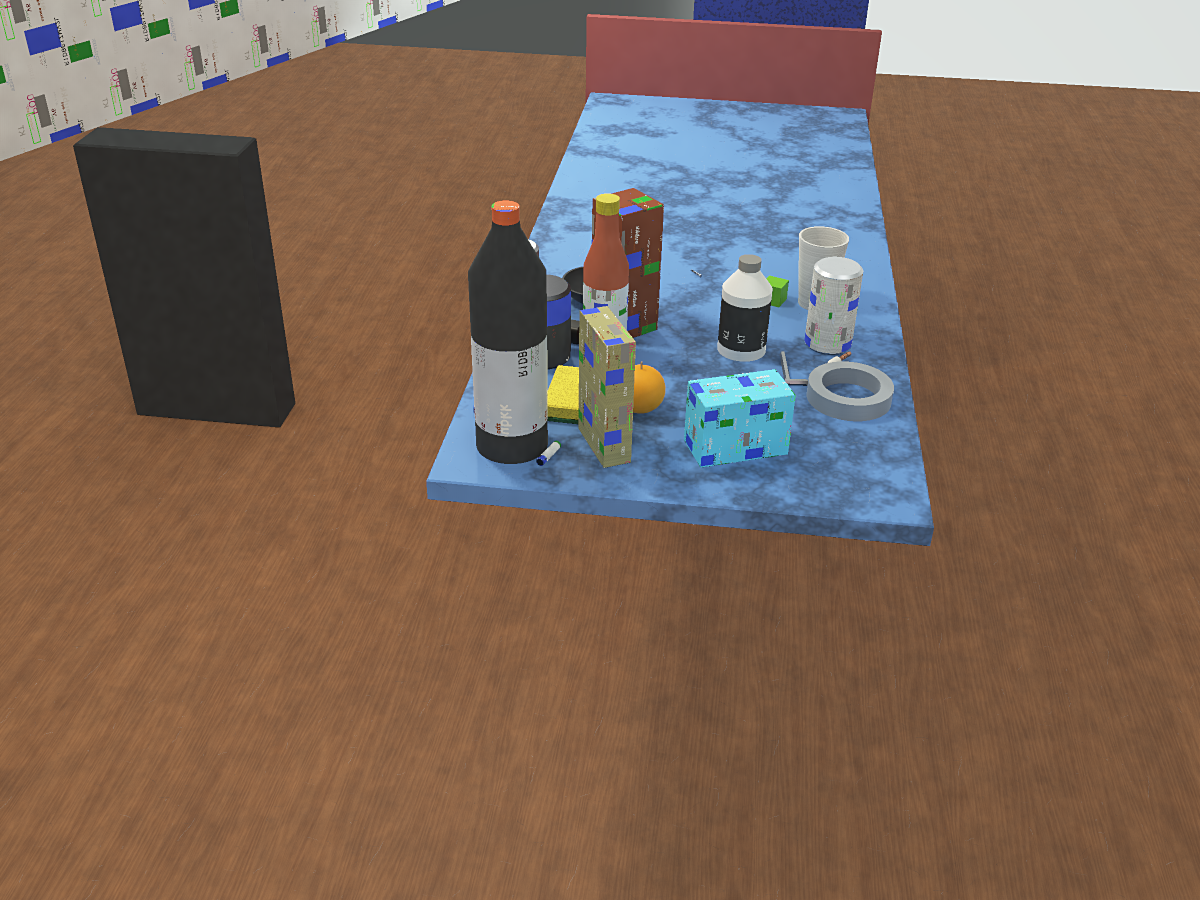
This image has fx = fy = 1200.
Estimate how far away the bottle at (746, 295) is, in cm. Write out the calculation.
True size ≈ 14.6 cm
Opposite edges: (739, 360), (751, 254)
Size in the image = √((751 − 739)² + (360 − 254)²) = 107 px
Depth = focal length × true size / size in the image = 1200 × 14.6 / 107 = 163.7 cm
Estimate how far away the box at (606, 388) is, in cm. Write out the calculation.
True size ≈ 19.1 cm
Opposite edges: (606, 467), (607, 306)
Size in the image = √((607 − 606)² + (467 − 306)²) = 161 px
Depth = focal length × true size / size in the image = 1200 × 19.1 / 161 = 142.4 cm
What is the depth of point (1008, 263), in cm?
396.0
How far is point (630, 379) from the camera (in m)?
1.38
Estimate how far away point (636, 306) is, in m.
1.67
